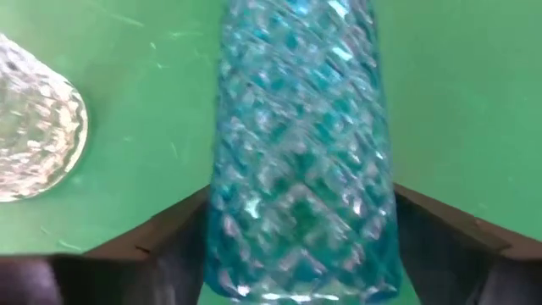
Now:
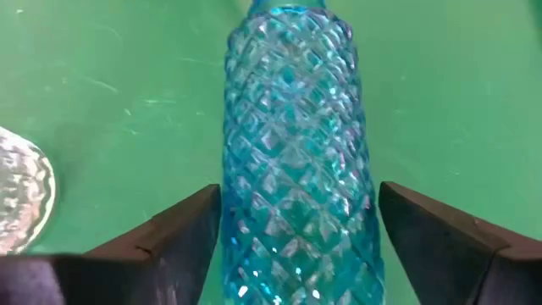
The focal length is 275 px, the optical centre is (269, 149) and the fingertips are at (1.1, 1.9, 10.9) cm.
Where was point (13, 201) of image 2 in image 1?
[47, 126]
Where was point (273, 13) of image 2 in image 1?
out of view
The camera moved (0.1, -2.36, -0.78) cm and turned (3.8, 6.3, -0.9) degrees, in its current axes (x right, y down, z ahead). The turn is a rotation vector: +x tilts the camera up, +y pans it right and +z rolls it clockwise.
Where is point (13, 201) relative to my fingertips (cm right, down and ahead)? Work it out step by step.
In image 1: (47, 126)
Lens distortion: small
Corrected for the turn = (47, 126) rotated by (-3.8, -6.3, 0.9) degrees = (-7, 139)
Disparity in y = 139 - 201 = -62 px
Pixels from centre = 139 - 149 = -10 px
Depth = (focal length * move down - pixels from centre * move ahead) / disparity = (275 * (-2.36) - (-10) * (-0.78)) / (-62) = (-649 - 7.8) / (-62) = -656.8 / (-62) = 10.6 cm
Right of the camera = (x - centre x) * depth / focal length = (13 - 269) * 10.6 / 275 = -9.9 cm
Down from the camera = (y - centre y) * depth / focal length = (201 - 149) * 10.6 / 275 = 2.0 cm
Offset = (right, down, depth) - fingertips = (-9.9, 2.0, 10.6) - (1.1, 1.9, 10.9) = (-11.0, 0.1, -0.3) cm
Between the fingers? no
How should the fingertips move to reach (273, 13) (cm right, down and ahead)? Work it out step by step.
In image 1: out of view, so can't triangulate
Depth ≈ 10.7 cm
Right of the camera = (x - centre x) * depth / focal length = (273 - 269) * 10.7 / 275 = 0.2 cm
Down from the camera = (y - centre y) * depth / focal length = (13 - 149) * 10.7 / 275 = -5.3 cm
Offset = (right, down, depth) - fingertips = (0.2, -5.3, 10.7) - (1.1, 1.9, 10.9) = (-0.9, -7.2, -0.2) cm
Between the fingers? no
